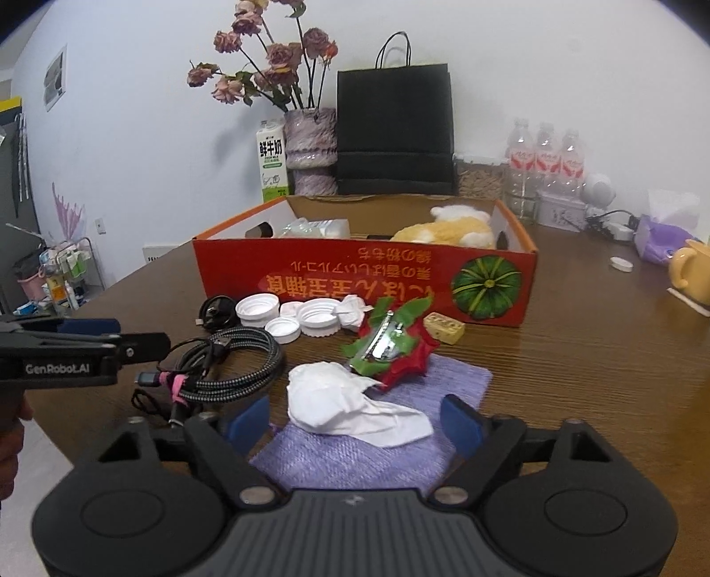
From the image, estimate how long the white tissue at (326, 399) really is. Tell me briefly.

Around 8.1 cm long.

Tell me how far it is between the yellow-white plush toy at (459, 225) and the white tissue at (326, 399). Tell me briefly.

Close to 19.5 cm.

Which lies at a shorter distance from the camera: the white tissue at (326, 399) or the yellow-white plush toy? Answer in a sentence.

Pretty sure it's the white tissue.

Identify whichever of the bag at (395, 115) and the box at (474, 285) lies farther from the camera. Tell me briefly.

Probably the bag.

How much is the distance from the bag at (395, 115) to the box at (474, 285)? Answer in a sentence.

I get 52.1 cm.

